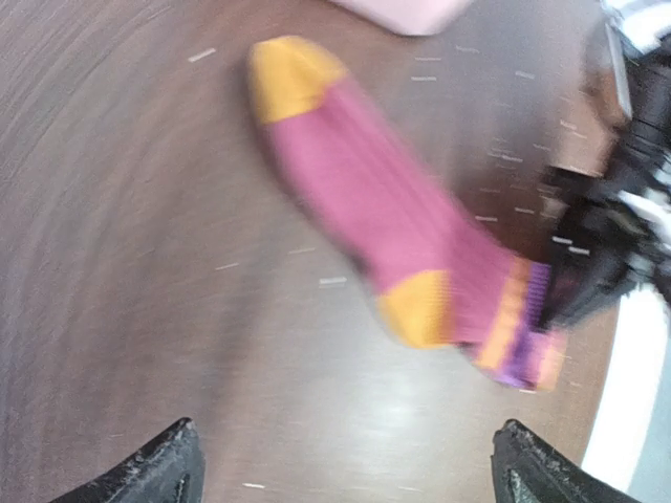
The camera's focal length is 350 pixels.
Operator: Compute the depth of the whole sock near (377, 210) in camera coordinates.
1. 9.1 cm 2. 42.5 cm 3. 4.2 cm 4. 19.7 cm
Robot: 4. 19.7 cm
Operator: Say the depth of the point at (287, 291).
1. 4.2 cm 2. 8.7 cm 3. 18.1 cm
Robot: 3. 18.1 cm
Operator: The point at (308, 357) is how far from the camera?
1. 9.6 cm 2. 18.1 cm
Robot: 2. 18.1 cm
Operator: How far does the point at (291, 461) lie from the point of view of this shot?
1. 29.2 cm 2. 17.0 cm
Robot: 2. 17.0 cm
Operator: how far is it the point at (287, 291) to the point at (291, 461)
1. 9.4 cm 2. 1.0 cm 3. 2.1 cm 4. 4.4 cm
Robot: 1. 9.4 cm
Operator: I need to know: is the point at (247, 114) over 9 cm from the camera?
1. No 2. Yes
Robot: 2. Yes
